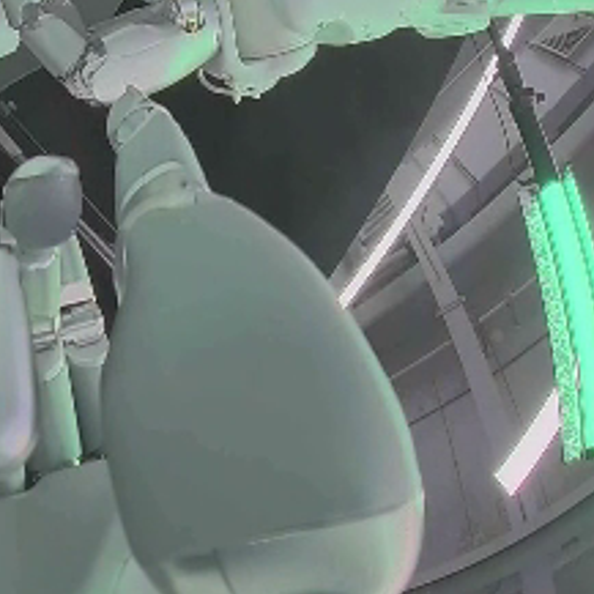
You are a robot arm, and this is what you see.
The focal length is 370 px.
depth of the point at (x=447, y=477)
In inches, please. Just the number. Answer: 93.6
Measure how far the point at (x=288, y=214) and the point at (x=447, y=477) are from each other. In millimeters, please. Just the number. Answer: 1963
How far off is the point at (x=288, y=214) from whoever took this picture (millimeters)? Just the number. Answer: 1163
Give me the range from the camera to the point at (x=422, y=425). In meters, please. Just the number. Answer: 2.693
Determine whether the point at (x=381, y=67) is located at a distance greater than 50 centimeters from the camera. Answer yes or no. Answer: Yes
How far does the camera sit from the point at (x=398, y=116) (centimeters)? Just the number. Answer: 111.1
